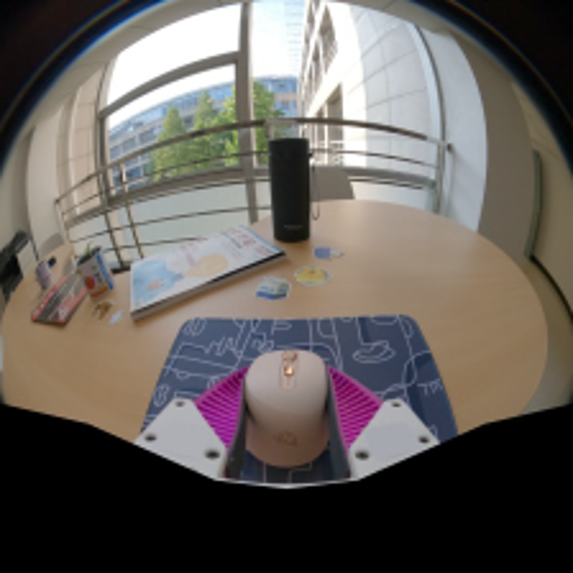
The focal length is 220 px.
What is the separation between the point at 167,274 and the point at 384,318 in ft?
1.166

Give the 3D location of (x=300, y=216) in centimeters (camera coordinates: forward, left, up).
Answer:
(42.7, -2.7, 13.7)

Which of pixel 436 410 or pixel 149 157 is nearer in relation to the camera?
pixel 436 410

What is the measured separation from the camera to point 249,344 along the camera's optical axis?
0.245 meters

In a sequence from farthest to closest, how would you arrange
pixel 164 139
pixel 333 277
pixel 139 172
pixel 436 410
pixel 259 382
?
pixel 139 172 > pixel 164 139 > pixel 333 277 > pixel 436 410 > pixel 259 382

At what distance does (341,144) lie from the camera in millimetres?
1361

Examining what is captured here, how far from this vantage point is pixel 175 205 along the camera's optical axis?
5.205 feet

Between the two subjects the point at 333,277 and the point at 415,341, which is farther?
the point at 333,277

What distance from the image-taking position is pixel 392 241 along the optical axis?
1.489ft

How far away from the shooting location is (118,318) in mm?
284

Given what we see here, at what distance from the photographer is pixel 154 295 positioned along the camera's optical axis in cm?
31.1

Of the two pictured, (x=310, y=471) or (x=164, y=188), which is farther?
(x=164, y=188)

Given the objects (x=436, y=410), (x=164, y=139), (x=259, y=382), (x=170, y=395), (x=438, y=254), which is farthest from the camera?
(x=164, y=139)

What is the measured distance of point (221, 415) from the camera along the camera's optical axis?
8.8 cm

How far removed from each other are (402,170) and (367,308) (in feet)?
5.650

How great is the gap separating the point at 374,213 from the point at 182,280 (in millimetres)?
562

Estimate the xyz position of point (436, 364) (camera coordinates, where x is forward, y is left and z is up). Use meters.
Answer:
(0.197, -0.167, -0.088)

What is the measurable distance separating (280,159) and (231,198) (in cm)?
133.2

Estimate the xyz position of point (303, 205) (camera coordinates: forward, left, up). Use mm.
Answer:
(416, -32, 155)

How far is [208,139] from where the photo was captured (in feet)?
4.279

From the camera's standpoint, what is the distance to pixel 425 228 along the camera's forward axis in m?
0.531

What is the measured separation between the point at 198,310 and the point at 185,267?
0.389 ft

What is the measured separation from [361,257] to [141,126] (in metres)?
1.997
